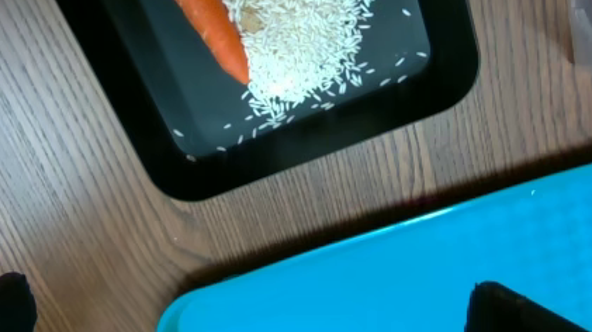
For alignment with the black tray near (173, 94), is a left correction of the hand required? Return a boolean.
True

How much farther forward along the gripper's axis is the black tray than the fingertips? Answer in a sentence.
Depth-wise, along the approach, the black tray lies in front of the fingers by 0.190 metres.

